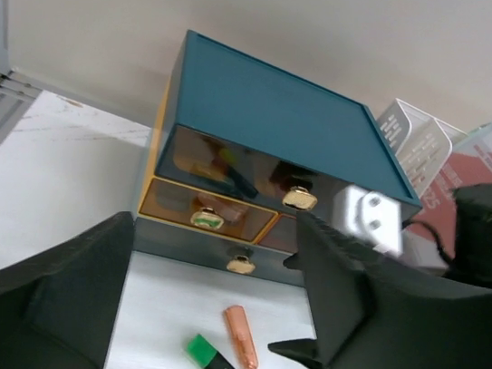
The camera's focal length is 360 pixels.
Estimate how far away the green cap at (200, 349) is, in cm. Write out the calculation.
Actual size ≈ 3.3 cm
Endpoints: (191, 340), (211, 360)
Size in pixels = √((211 − 191)² + (360 − 340)²) = 28 px
Depth = focal length × actual size ÷ size in pixels = 360 × 3.3 ÷ 28 = 42.4 cm
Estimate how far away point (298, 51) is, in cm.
62.2
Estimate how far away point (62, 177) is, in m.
0.528
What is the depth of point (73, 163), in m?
0.555
